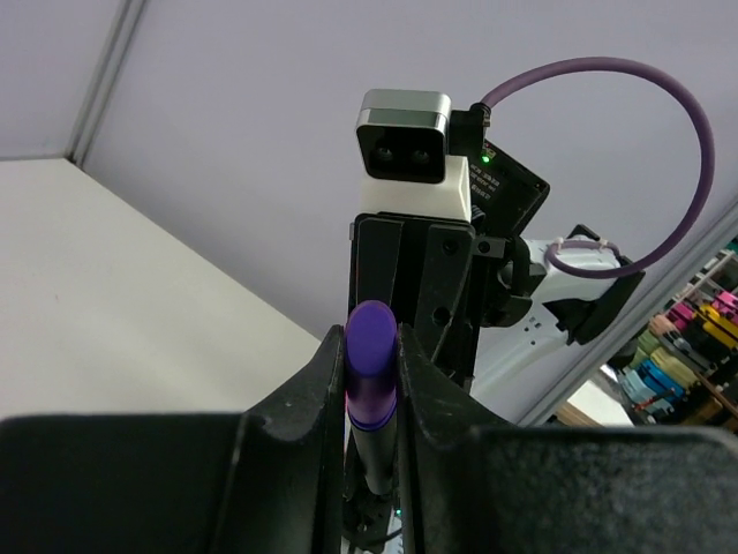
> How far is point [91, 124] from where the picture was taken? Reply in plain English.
The estimated depth of point [91, 124] from the camera is 84.4 centimetres.
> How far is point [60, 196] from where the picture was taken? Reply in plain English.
The estimated depth of point [60, 196] from the camera is 71.9 centimetres.
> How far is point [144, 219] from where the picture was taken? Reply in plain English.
The estimated depth of point [144, 219] from the camera is 80.9 centimetres.
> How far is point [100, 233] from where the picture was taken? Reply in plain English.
The estimated depth of point [100, 233] from the camera is 70.6 centimetres.
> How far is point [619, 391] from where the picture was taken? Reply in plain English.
The estimated depth of point [619, 391] from the camera is 144.7 centimetres.
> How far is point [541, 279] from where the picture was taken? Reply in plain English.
The estimated depth of point [541, 279] from the camera is 38.2 centimetres.
